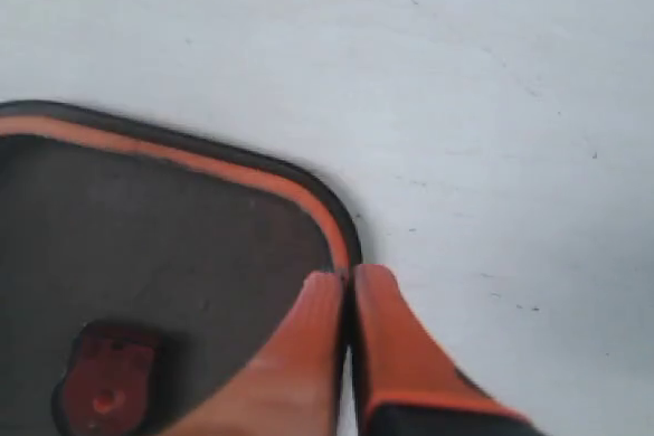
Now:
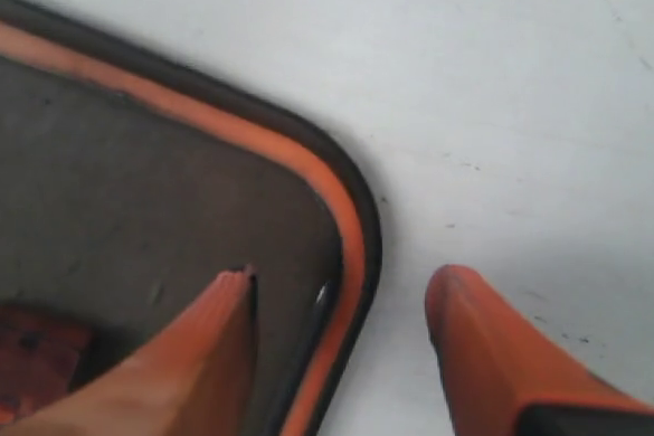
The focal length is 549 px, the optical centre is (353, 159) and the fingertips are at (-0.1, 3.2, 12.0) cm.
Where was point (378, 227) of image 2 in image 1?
[356, 236]
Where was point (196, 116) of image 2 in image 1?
[215, 170]
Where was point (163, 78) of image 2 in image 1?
[192, 148]
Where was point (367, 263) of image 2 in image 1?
[350, 264]
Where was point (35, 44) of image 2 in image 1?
[106, 137]
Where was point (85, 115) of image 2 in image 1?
[141, 181]
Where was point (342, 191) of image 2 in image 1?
[325, 212]
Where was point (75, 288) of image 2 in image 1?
[145, 305]
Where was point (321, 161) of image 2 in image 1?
[307, 192]
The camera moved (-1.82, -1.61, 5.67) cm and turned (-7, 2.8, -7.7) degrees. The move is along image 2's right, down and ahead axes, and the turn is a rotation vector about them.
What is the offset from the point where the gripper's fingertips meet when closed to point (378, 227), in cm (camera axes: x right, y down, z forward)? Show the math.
In image 1: (356, 236)
Lens distortion: small
Without the rotation = (356, 236) rotated by (7, -2.8, 7.7) degrees = (324, 167)
Disparity in y = 167 - 227 = -60 px
Pixels from centre = 167 - 159 = 8 px
Depth = (focal length * move down - pixels from centre * move ahead) / disparity = (549 * (-1.61) - 8 * 5.67) / (-60) = (-883.89 - 45.36) / (-60) = -929.25 / (-60) = 15.5 cm
Right of the camera = (x - centre x) * depth / focal length = (378 - 353) * 15.5 / 549 = 0.7 cm
Down from the camera = (y - centre y) * depth / focal length = (227 - 159) * 15.5 / 549 = 1.9 cm
Offset = (right, down, depth) - fingertips = (0.7, 1.9, 15.5) - (-0.1, 3.2, 12.0) = (0.8, -1.3, 3.5) cm
If I closed now, would that point be between the fingertips? no
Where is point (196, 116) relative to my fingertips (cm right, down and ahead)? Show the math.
In image 1: (215, 170)
Lens distortion: small
Without the rotation = (215, 170) rotated by (7, -2.8, 7.7) degrees = (189, 82)
Disparity in y = 82 - 116 = -34 px
Pixels from centre = 82 - 159 = -77 px
Depth = (focal length * move down - pixels from centre * move ahead) / disparity = (549 * (-1.61) - (-77) * 5.67) / (-34) = (-883.89 - (-436.59)) / (-34) = -447.3 / (-34) = 13.2 cm
Right of the camera = (x - centre x) * depth / focal length = (196 - 353) * 13.2 / 549 = -3.8 cm
Down from the camera = (y - centre y) * depth / focal length = (116 - 159) * 13.2 / 549 = -1.0 cm
Offset = (right, down, depth) - fingertips = (-3.8, -1.0, 13.2) - (-0.1, 3.2, 12.0) = (-3.7, -4.2, 1.2) cm
If I closed now, would that point be between the fingertips? no
